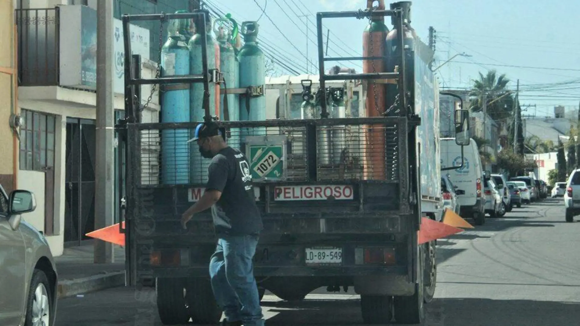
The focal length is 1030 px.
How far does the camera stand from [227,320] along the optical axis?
8.19 m

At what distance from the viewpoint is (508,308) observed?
1114 centimetres

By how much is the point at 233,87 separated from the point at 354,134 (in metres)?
1.48

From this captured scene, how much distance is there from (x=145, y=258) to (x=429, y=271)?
11.7ft

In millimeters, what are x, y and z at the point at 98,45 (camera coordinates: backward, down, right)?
(-16094, -1849, -3006)

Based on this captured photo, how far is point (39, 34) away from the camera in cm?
1905

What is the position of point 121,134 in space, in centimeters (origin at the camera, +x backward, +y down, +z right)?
(-891, -25, -146)

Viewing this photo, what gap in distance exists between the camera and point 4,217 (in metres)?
7.22

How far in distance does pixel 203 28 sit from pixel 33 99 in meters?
10.5

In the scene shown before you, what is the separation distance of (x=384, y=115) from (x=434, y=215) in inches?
120

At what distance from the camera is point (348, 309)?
11.1 m

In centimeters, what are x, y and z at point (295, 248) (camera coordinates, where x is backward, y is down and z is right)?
(-871, 73, 5)

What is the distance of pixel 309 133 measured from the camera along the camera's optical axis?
8.67 metres

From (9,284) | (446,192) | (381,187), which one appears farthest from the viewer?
(446,192)

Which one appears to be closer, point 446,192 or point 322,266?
point 322,266

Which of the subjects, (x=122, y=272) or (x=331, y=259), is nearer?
(x=331, y=259)

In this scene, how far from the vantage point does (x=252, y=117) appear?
9.56 metres

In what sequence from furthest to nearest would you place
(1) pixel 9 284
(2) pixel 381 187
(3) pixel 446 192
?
1. (3) pixel 446 192
2. (2) pixel 381 187
3. (1) pixel 9 284

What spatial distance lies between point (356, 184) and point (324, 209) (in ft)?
1.10

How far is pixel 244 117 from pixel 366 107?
1.15 m

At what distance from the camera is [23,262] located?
7.30 meters

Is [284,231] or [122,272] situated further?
[122,272]

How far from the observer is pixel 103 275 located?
46.7 ft
